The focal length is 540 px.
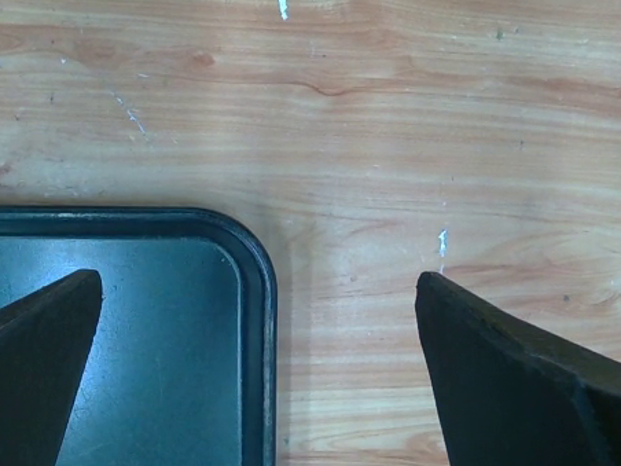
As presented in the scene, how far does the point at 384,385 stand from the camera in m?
0.269

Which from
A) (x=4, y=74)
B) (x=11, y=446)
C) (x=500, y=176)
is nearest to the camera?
(x=11, y=446)

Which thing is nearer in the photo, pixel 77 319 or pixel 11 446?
pixel 11 446

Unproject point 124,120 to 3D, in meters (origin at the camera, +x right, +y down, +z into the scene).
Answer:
(-0.086, -0.052, 0.239)

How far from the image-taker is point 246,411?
258 millimetres

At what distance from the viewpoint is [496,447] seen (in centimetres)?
10.0

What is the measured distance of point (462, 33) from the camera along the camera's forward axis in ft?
0.842

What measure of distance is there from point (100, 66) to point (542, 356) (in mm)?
219

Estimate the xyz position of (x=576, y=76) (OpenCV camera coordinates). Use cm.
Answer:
(13.0, -7.7, 26.6)

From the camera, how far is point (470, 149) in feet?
0.863

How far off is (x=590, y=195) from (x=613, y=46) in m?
0.074

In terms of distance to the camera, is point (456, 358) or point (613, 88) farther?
point (613, 88)

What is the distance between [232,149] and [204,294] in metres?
0.070

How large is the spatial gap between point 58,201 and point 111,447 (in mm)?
120

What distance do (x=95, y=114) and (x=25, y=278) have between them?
0.082m

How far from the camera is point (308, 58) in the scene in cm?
24.8

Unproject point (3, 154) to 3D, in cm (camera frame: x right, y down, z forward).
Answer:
(-14.0, -3.6, 23.3)

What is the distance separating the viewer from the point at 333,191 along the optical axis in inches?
10.08

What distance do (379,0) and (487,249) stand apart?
13.1 cm

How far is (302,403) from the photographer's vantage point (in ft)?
0.869

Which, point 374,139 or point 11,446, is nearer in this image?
point 11,446

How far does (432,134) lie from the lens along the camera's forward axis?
0.852 feet

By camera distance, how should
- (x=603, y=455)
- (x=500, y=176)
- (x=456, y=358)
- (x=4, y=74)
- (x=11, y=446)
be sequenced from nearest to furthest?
1. (x=603, y=455)
2. (x=11, y=446)
3. (x=456, y=358)
4. (x=4, y=74)
5. (x=500, y=176)
